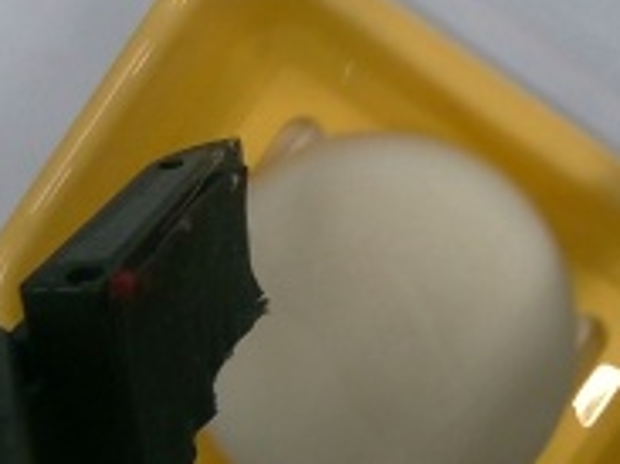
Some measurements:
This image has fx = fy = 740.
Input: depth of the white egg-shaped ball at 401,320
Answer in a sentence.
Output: The white egg-shaped ball at 401,320 sits about 118 mm away.
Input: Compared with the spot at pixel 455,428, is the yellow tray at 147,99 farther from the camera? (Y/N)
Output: Y.
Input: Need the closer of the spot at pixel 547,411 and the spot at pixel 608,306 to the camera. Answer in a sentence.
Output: The spot at pixel 547,411 is closer to the camera.
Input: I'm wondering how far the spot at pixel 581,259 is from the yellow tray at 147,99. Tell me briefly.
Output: 92 mm
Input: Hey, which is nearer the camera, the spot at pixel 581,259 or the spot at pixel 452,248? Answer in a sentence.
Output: The nearer one is the spot at pixel 452,248.
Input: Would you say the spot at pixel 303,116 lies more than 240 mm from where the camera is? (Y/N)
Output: N.
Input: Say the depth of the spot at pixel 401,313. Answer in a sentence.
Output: I'd say 118 mm.
